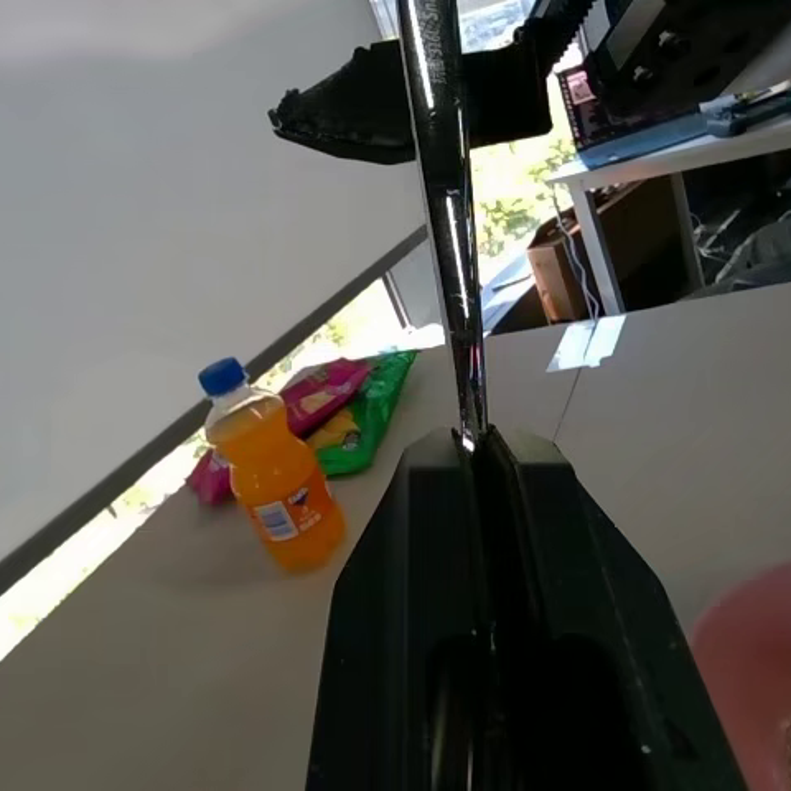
Grasp planning: width of the orange drink bottle? Reply in plain English.
About 0.059 meters.
Before I go further, how long is the orange drink bottle? Reply in plain English.
About 0.169 meters, I think.
